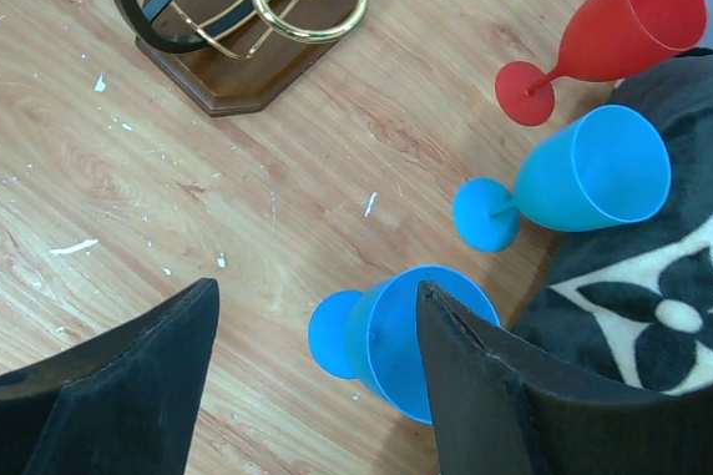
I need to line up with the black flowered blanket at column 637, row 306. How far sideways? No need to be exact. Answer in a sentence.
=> It's 20 cm to the right.
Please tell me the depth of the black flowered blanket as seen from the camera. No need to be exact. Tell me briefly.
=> 31 cm from the camera.
